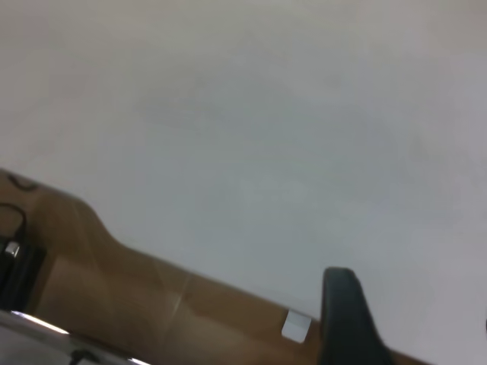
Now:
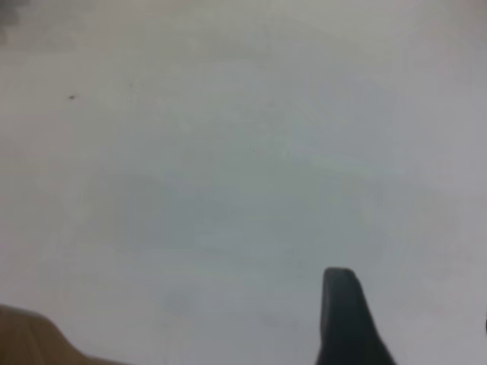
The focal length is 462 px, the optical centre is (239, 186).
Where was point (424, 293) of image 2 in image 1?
[476, 233]
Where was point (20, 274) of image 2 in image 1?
[64, 156]
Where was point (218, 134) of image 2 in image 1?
[280, 30]
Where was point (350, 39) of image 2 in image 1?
out of view
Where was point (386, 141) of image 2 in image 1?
[470, 60]
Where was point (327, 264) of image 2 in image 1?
[378, 190]
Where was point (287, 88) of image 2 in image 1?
out of view
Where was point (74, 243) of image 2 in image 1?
[118, 133]
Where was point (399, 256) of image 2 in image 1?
[457, 192]
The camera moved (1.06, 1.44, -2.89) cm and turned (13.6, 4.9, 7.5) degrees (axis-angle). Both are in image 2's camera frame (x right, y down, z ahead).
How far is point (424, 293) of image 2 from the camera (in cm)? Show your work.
Same point in image 1: (476, 233)
Lens distortion: small
Without the rotation = (476, 233) rotated by (-13.6, -4.9, -7.5) degrees = (449, 314)
Disparity in x = 449 - 424 = 25 px
Pixels from centre = 449 - 239 = 210 px
Depth = (focal length * move right - pixels from centre * move ahead) / disparity = (462 * 1.06 - 210 * (-2.89)) / 25 = (489.72 - (-606.9)) / 25 = 1096.62 / 25 = 43.9 cm
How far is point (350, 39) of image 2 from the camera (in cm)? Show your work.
Same point in image 1: out of view, so can't triangulate
Estimated depth: about 62.0 cm
